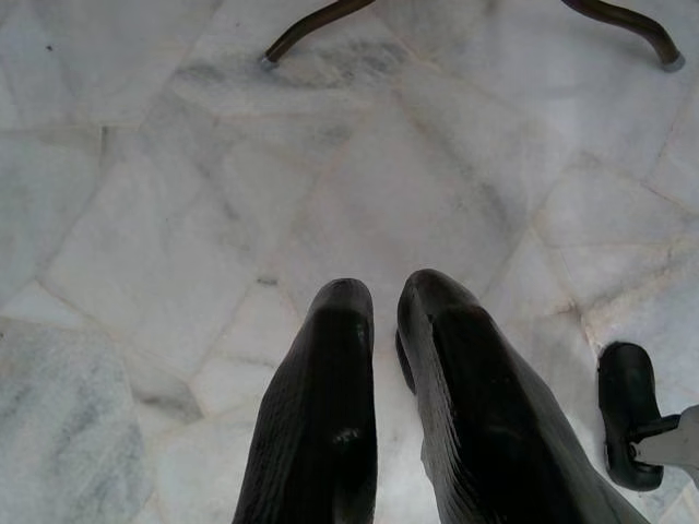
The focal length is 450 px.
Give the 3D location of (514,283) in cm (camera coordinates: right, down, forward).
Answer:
(24.2, 3.0, 66.5)

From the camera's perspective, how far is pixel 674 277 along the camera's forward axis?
0.647m

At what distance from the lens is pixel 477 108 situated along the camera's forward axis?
0.704 meters

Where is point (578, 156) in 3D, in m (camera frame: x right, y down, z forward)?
(0.347, -0.165, 0.681)

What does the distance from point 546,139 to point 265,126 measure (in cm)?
45.0

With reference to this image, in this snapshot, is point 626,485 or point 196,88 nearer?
point 626,485

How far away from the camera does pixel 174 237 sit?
0.733 m

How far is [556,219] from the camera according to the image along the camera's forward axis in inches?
26.45

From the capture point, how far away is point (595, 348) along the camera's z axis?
0.643m

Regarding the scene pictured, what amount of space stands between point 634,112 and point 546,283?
0.990ft

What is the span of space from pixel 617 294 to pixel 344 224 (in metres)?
0.419

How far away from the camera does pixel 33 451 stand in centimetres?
71.5

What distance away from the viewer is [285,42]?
2.244 ft

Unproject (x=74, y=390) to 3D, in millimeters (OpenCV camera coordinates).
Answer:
(-453, 207, 720)

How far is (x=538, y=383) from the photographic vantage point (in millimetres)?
65

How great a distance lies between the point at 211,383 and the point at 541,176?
0.604 m

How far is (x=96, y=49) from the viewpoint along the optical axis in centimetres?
83.0

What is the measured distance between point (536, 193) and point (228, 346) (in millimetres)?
533

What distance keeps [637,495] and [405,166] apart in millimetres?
576
